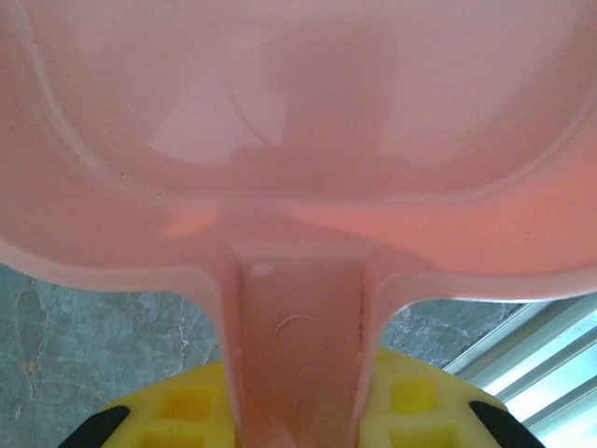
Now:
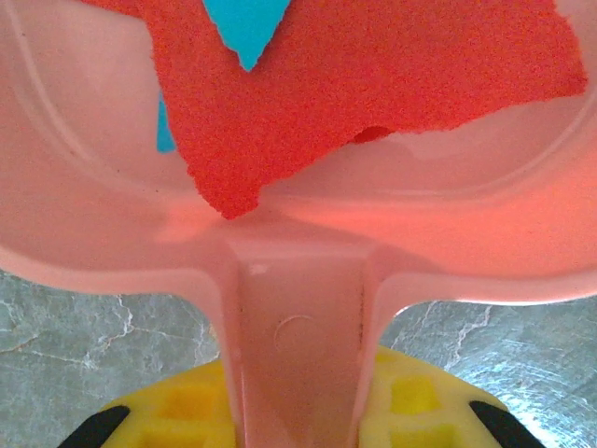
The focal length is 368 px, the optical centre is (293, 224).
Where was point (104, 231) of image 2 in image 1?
moved
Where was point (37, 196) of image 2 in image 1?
moved
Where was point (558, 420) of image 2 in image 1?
hidden
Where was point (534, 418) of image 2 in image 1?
hidden
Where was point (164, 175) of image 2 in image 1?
moved
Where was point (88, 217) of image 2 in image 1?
moved
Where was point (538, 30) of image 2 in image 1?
out of view
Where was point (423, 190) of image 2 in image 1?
moved
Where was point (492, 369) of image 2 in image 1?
hidden
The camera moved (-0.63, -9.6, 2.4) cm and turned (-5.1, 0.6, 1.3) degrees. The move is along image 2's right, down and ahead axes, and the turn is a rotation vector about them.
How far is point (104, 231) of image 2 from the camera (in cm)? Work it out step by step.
Same point in image 1: it moved, so can't triangulate
Estimated depth ≈ 7.0 cm
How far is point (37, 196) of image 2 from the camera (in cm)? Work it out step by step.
Same point in image 1: it moved, so can't triangulate
Estimated depth ≈ 7.1 cm
